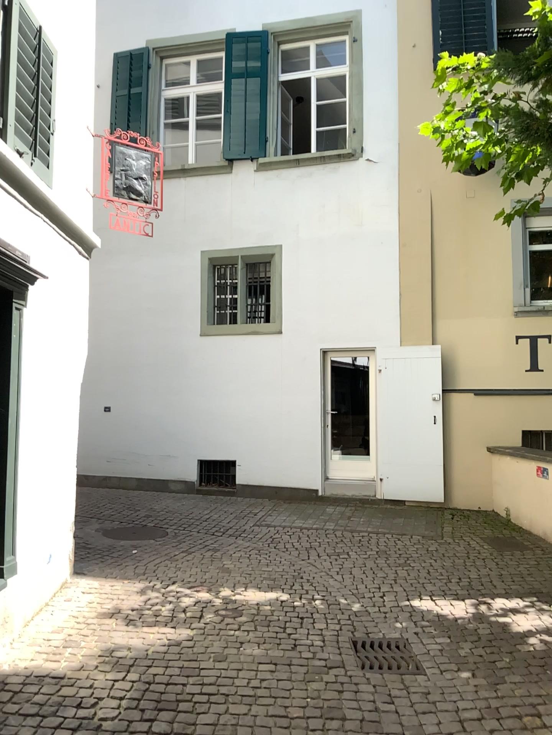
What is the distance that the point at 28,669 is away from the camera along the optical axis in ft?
11.0

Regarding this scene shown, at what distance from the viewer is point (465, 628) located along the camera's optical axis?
4184mm

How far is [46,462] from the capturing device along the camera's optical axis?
4375mm

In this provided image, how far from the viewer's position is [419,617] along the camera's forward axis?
173 inches

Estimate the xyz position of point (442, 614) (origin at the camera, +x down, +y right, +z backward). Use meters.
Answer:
(1.81, 1.20, -4.45)

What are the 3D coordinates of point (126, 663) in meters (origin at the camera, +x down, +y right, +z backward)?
(1.70, -0.86, -3.49)

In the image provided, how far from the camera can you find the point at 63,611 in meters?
4.22

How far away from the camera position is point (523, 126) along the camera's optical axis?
3.97 metres

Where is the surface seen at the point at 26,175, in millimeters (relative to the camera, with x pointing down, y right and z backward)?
(-1248, -1647, -4016)

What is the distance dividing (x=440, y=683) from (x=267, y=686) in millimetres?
960

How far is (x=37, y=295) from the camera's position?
4.23 m

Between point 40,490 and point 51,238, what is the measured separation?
1815 mm

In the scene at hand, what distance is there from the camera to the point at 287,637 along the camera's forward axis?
3.99 m

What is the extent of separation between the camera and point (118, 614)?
4.23 metres
